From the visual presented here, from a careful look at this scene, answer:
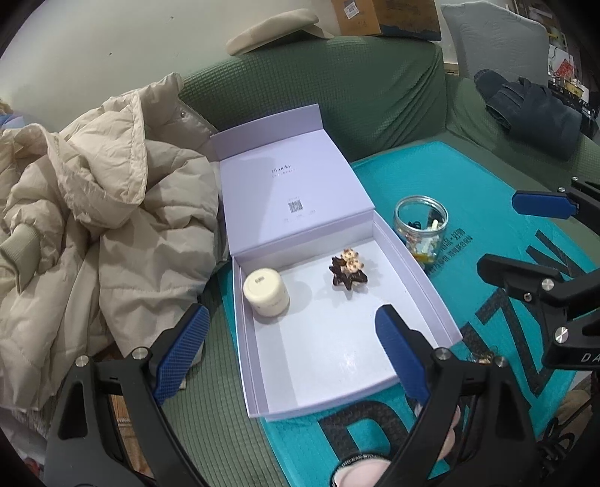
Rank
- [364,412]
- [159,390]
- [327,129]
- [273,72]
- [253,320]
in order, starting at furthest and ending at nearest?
[327,129]
[273,72]
[253,320]
[364,412]
[159,390]

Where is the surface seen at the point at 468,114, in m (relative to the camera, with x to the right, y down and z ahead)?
(0.586, -0.424, 0.513)

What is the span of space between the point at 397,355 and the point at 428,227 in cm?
28.1

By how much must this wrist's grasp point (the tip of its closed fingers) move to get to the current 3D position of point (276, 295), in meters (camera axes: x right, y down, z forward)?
(-0.019, 0.031, 0.144)

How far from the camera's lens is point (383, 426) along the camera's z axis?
17.3 centimetres

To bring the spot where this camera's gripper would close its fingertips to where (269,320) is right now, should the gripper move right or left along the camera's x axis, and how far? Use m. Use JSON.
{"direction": "left", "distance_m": 0.031}

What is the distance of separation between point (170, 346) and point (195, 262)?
0.235m

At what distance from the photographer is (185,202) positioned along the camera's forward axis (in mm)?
303

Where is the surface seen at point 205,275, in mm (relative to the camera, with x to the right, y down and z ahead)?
(-126, 50, 316)

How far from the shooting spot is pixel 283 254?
34.0 centimetres

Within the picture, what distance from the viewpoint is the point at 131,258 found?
0.239 m

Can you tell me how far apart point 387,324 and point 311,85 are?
48.6cm

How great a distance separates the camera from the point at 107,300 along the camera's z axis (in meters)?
0.212

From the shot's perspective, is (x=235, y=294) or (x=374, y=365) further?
(x=235, y=294)

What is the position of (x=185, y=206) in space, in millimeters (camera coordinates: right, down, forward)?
(-154, -50, 304)

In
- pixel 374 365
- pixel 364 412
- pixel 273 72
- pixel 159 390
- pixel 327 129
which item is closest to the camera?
pixel 159 390

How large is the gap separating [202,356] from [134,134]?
0.336 metres

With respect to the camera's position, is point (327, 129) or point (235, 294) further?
point (327, 129)

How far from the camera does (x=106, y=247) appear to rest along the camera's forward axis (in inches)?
9.08

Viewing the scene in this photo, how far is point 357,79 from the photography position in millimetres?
428

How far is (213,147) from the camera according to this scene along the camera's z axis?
0.409m

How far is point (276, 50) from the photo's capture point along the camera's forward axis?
342mm

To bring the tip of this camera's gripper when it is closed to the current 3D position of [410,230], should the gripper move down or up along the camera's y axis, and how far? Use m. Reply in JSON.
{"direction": "up", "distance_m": 0.047}

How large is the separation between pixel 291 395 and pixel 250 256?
0.197 m

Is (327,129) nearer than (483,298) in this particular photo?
No

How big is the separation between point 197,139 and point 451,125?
775mm

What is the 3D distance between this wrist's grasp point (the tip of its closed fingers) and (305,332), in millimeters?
167
